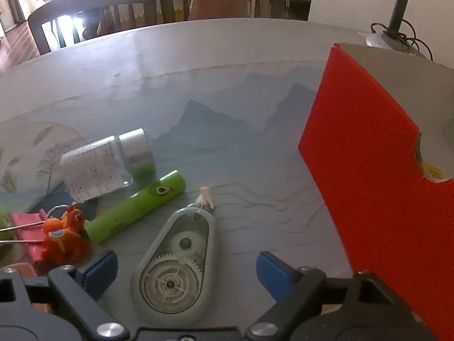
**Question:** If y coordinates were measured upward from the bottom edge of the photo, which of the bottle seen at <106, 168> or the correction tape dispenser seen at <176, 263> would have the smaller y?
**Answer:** the correction tape dispenser

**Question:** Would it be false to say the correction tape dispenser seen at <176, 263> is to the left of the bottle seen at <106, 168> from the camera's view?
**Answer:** yes

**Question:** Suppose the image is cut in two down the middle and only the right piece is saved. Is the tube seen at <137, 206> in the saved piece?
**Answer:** no

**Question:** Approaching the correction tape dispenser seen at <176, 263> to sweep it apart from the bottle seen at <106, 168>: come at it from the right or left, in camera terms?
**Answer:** left

